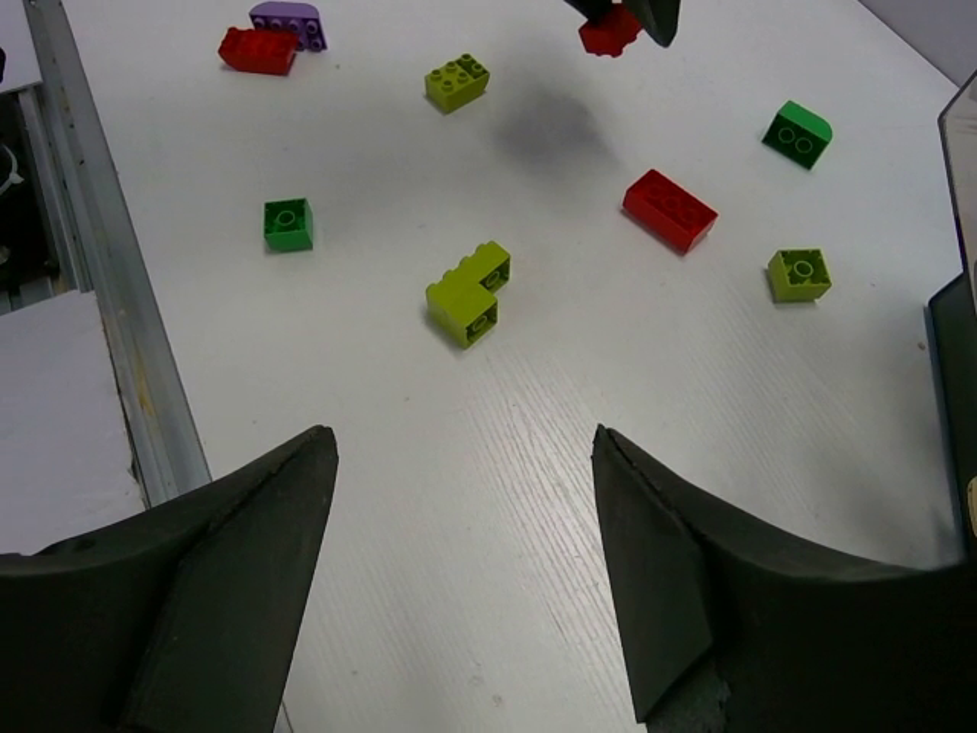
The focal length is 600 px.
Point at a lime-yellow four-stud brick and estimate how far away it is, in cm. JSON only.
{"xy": [455, 81], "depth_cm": 50.6}
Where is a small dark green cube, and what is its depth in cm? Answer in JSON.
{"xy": [289, 226], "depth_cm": 44.1}
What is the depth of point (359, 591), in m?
0.35
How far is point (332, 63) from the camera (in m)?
0.54
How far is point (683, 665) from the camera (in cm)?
8.4
